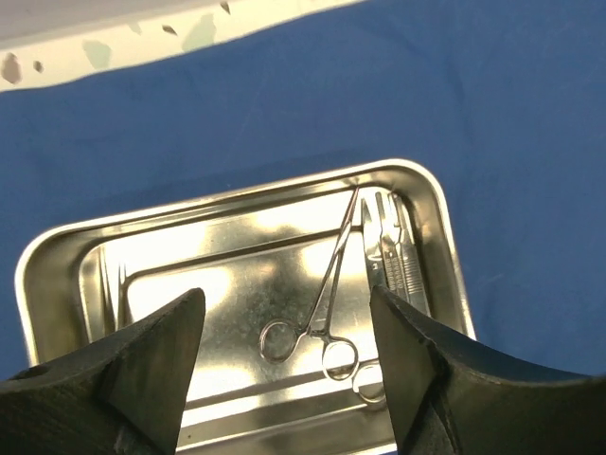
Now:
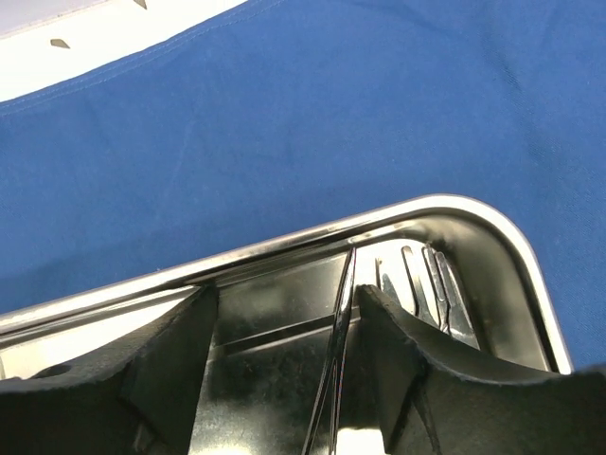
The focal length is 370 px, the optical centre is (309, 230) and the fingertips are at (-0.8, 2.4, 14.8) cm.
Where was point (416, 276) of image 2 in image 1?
[383, 211]
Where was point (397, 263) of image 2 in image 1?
[372, 201]
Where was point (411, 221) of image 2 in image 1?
[382, 174]
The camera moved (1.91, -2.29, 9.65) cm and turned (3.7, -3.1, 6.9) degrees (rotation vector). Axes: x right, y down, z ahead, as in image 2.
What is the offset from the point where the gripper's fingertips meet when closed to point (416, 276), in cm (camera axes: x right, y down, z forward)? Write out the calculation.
Same point in image 1: (383, 211)
Lens distortion: small
Without the rotation = (383, 211) rotated by (-3.7, 3.1, -6.9) degrees = (402, 225)
Parallax in y = 225 - 276 = -51 px
Pixels from centre = 225 - 230 = -5 px
Depth = (focal length * move down - pixels from centre * move ahead) / parallax = (370 * (-2.29) - (-5) * 9.65) / (-51) = (-847.3 - (-48.25)) / (-51) = -799.05 / (-51) = 15.7 cm
Right of the camera = (x - centre x) * depth / focal length = (416 - 309) * 15.7 / 370 = 4.5 cm
Down from the camera = (y - centre y) * depth / focal length = (276 - 230) * 15.7 / 370 = 2.0 cm
From the fingertips = (right, down, depth) - fingertips = (4.5, 2.0, 15.7) - (-0.8, 2.4, 14.8) = (5.3, -0.4, 0.9) cm
Would closing now pinch that exact spot? no
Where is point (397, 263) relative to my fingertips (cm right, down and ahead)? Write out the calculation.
Same point in image 1: (372, 201)
Lens distortion: small
Without the rotation = (372, 201) rotated by (-3.7, 3.1, -6.9) degrees = (390, 216)
Parallax in y = 216 - 263 = -47 px
Pixels from centre = 216 - 230 = -14 px
Depth = (focal length * move down - pixels from centre * move ahead) / parallax = (370 * (-2.29) - (-14) * 9.65) / (-47) = (-847.3 - (-135.1)) / (-47) = -712.2 / (-47) = 15.2 cm
Right of the camera = (x - centre x) * depth / focal length = (397 - 309) * 15.2 / 370 = 3.6 cm
Down from the camera = (y - centre y) * depth / focal length = (263 - 230) * 15.2 / 370 = 1.4 cm
From the fingertips = (right, down, depth) - fingertips = (3.6, 1.4, 15.2) - (-0.8, 2.4, 14.8) = (4.4, -1.0, 0.4) cm
Would closing now pinch that exact spot? maybe
